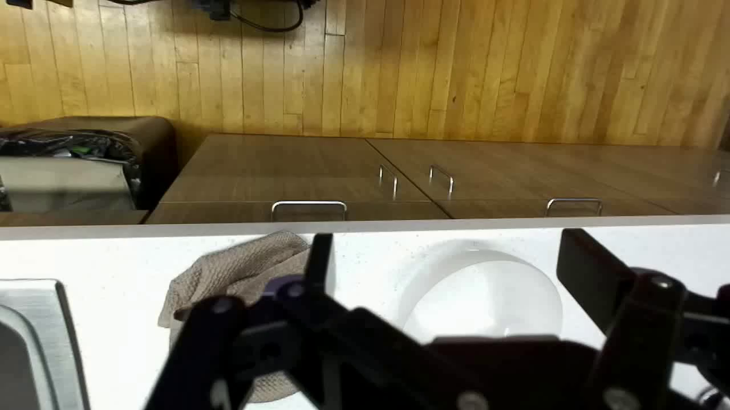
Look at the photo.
Q: Say which is more distant from the camera: the spot at 372,253 or the spot at 167,60.
A: the spot at 167,60
Q: Say which is more distant from the camera: the spot at 73,16 or the spot at 24,256.
A: the spot at 73,16
Q: Say which is more distant from the camera: the spot at 229,251 or the spot at 138,115.
A: the spot at 138,115
Q: quick q: the spot at 481,144 under 0.55 meters from the cam?
A: no
Q: what's the real distance the spot at 229,251 to the spot at 73,16
A: 1.000 meters
